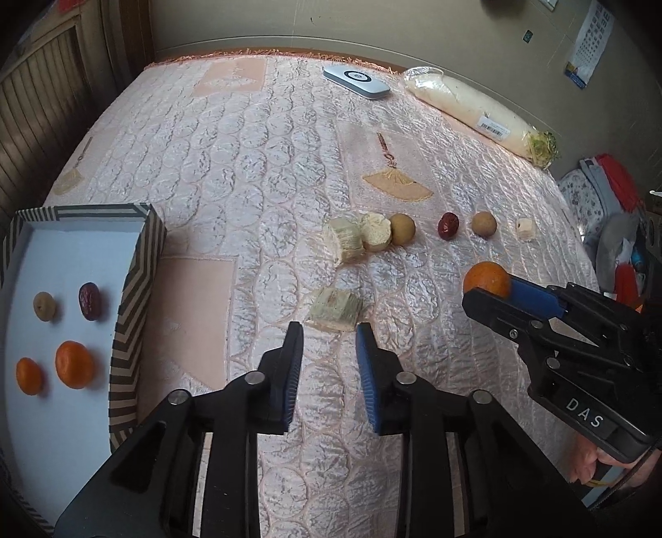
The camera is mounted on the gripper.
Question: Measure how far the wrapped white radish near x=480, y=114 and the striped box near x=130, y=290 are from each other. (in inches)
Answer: Going straight from the wrapped white radish near x=480, y=114 to the striped box near x=130, y=290 covers 18.7 inches.

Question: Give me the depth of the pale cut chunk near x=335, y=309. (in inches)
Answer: Relative to the camera, the pale cut chunk near x=335, y=309 sits at a depth of 6.6 inches.

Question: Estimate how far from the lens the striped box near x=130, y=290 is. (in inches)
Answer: Relative to the camera, the striped box near x=130, y=290 sits at a depth of 4.7 inches.

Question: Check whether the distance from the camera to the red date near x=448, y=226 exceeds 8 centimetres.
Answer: Yes

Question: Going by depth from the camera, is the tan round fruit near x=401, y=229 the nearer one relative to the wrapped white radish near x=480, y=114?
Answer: Yes

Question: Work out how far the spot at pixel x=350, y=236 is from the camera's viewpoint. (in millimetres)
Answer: Looking through the camera, the spot at pixel x=350, y=236 is about 169 millimetres away.

